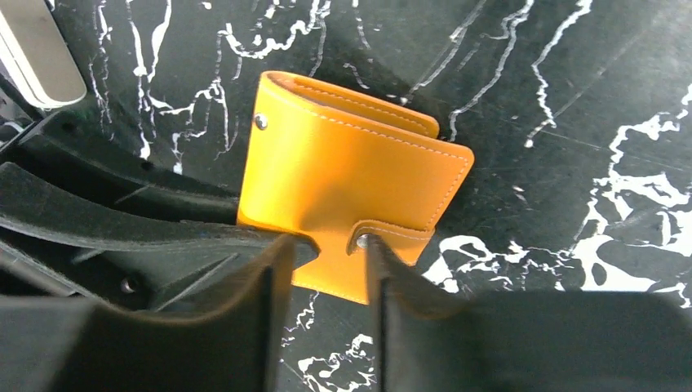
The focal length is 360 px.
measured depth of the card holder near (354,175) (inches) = 5.2
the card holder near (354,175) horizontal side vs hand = right
